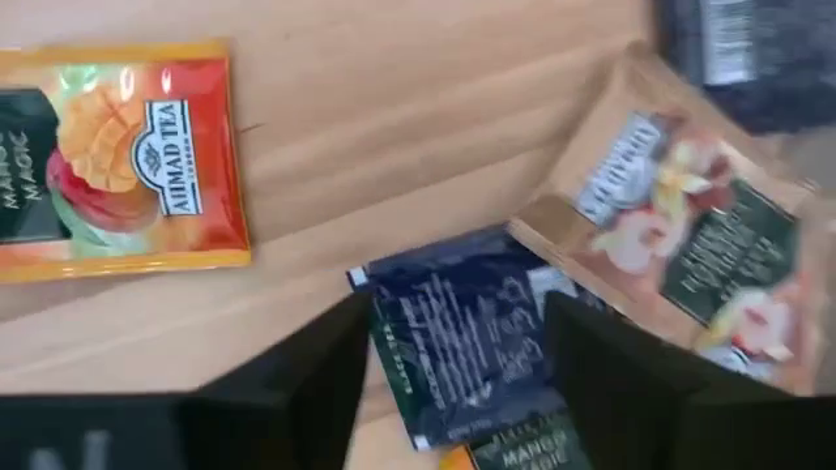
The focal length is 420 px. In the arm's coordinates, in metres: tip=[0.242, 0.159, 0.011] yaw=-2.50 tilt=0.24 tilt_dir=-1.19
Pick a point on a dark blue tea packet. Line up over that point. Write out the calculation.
Dark blue tea packet: at (460, 289)
Spot straight below the gripper: (451, 295)
Gap right in the image ≈ 0.003 m
Gap up in the image ≈ 0.002 m
Image right, in the arm's axes = (cos(yaw), sin(yaw)) = (cos(-2.50), sin(-2.50)) = (-0.801, -0.598)
Image up, in the arm's axes = (-sin(yaw), cos(yaw)) = (0.598, -0.801)
Move = gap right * image right + gap up * image up = 0.003 * (-0.801, -0.598) + 0.002 * (0.598, -0.801) = (-0.001, -0.003) m
New position = tip + move = (0.242, 0.159) + (-0.001, -0.003) = (0.241, 0.156) m
Length of the move = sqrt((-0.001)^2 + (-0.003)^2) = 0.003 m
Lined up before the move (within 0.02 m)? 0.003 < 0.02, so yes
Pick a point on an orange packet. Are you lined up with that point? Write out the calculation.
Orange packet: at (120, 200)
Spot straight below the gripper: (451, 295)
Gap right in the image ≈ -0.097 m
Gap up in the image ≈ 0.029 m
Image right, in the arm's axes = (cos(yaw), sin(yaw)) = (cos(-2.50), sin(-2.50)) = (-0.801, -0.598)
Image up, in the arm's axes = (-sin(yaw), cos(yaw)) = (0.598, -0.801)
Move = gap right * image right + gap up * image up = -0.097 * (-0.801, -0.598) + 0.029 * (0.598, -0.801) = (0.095, 0.035) m
New position = tip + move = (0.242, 0.159) + (0.095, 0.035) = (0.337, 0.194) m
Length of the move = sqrt(0.095^2 + 0.035^2) = 0.101 m
Lined up (within 0.02 m)? 0.101 >= 0.02, so no
